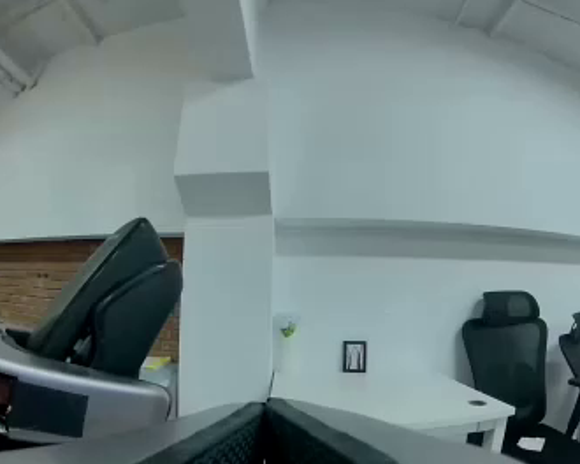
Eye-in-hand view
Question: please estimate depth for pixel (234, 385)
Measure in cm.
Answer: Estimated at 98 cm.

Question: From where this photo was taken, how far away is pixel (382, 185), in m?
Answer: Approximately 1.23 m.

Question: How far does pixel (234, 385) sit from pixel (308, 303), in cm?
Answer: The distance is about 52 cm.

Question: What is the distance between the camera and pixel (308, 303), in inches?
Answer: Estimated at 49 in.

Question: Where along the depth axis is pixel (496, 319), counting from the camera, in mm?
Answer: I'd say 1134 mm.

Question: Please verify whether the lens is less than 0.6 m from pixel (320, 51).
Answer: No.

